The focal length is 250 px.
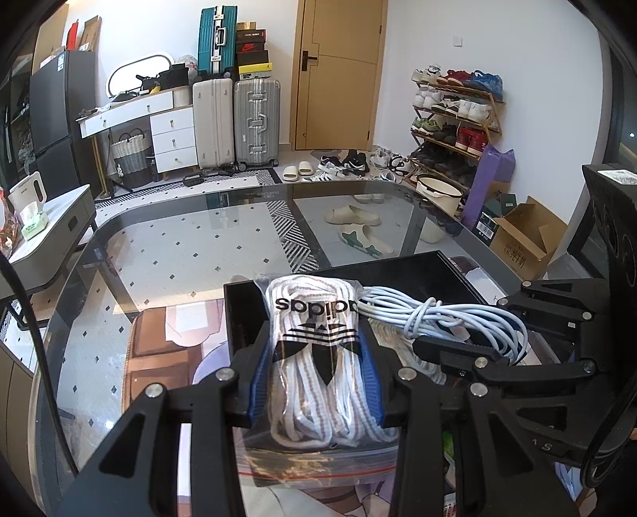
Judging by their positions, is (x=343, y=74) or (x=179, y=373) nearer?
(x=179, y=373)

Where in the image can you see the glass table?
[199,247]

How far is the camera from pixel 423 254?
0.190m

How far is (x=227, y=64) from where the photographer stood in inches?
48.13

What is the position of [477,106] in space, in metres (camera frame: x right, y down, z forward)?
(0.939, -0.929, 0.978)

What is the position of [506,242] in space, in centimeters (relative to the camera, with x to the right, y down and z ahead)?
(101.2, -11.9, 102.4)

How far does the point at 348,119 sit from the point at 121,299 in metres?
2.592

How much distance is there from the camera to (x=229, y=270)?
0.906ft

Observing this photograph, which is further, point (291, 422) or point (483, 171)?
point (483, 171)

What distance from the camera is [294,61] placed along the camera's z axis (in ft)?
5.432

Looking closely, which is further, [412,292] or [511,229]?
[511,229]

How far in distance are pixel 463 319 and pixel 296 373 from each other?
10.1 centimetres

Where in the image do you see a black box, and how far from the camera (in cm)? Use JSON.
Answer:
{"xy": [418, 271], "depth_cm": 19.5}

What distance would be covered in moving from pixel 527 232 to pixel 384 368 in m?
1.439

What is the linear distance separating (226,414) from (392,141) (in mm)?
2595

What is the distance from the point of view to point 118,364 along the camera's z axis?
15.7cm

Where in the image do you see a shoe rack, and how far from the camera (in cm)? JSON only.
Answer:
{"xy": [454, 115], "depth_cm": 115.3}

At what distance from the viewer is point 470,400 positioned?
5.9 cm

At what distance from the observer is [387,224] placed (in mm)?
397

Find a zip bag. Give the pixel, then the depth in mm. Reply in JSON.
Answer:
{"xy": [319, 457], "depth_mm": 76}

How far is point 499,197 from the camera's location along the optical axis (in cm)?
106.2
